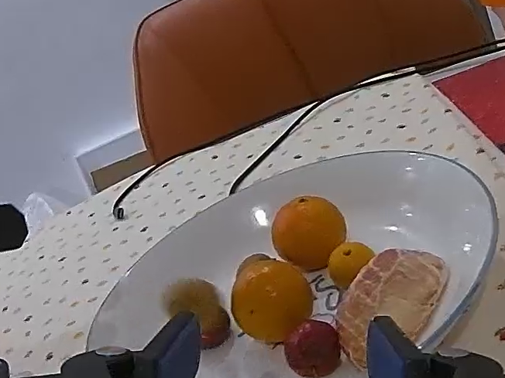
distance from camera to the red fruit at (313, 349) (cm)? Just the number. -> 23.5
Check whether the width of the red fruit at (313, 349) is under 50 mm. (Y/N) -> Y.
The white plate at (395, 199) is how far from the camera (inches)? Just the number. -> 12.4
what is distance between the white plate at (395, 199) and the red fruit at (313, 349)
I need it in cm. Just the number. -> 11.3
